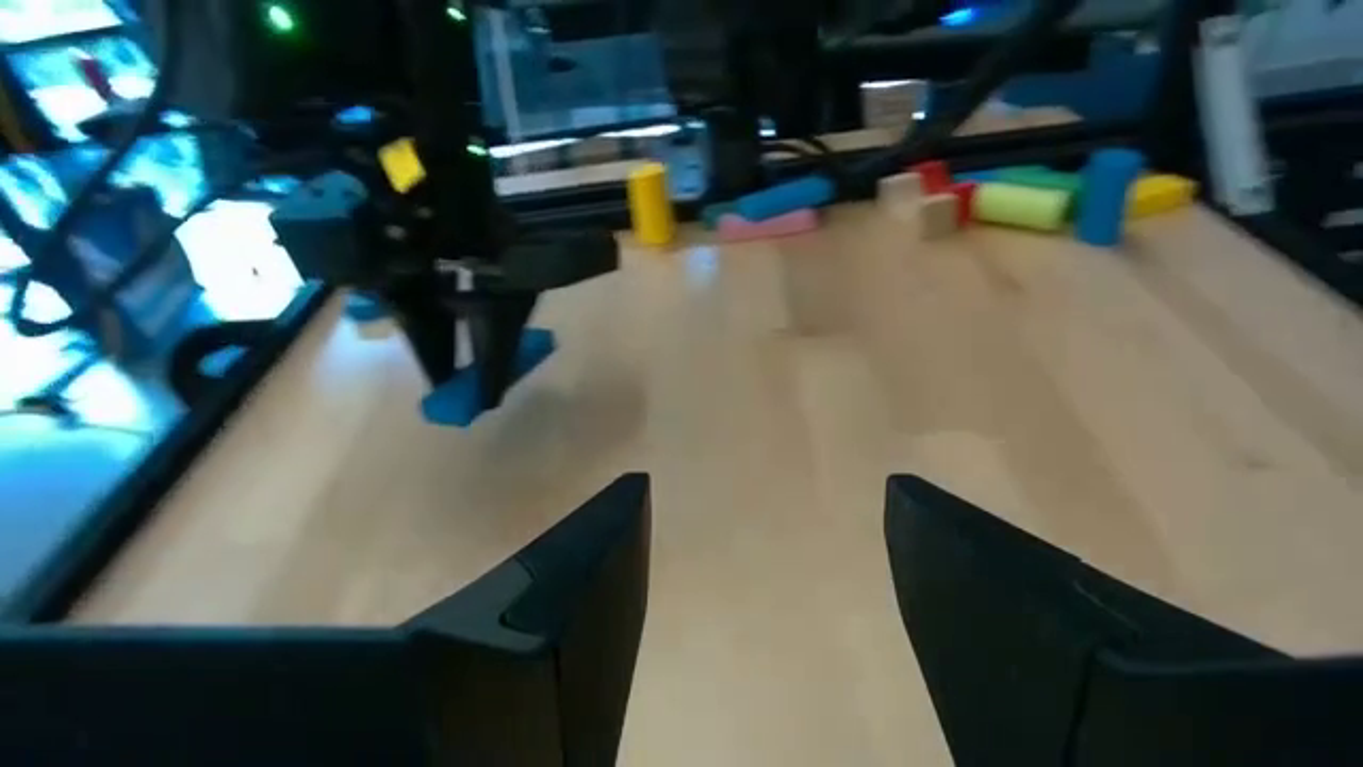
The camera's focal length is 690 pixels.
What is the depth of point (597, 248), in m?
0.33
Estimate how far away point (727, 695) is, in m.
0.26
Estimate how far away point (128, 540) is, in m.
0.38
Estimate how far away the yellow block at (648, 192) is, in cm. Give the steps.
Actual span: about 6.2 cm
Edge pixels: (644, 165), (656, 243)
Apparent span = sqrt((656 - 644)^2 + (243 - 165)^2) = 79 px
Depth = focal length * actual span / apparent span = 690 * 6.2 / 79 = 54.2 cm
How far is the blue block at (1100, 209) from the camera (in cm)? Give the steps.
Actual span: about 6.3 cm
Edge pixels: (1090, 244), (1119, 150)
Apparent span = sqrt((1119 - 1090)^2 + (244 - 150)^2) = 98 px
Depth = focal length * actual span / apparent span = 690 * 6.3 / 98 = 44.4 cm
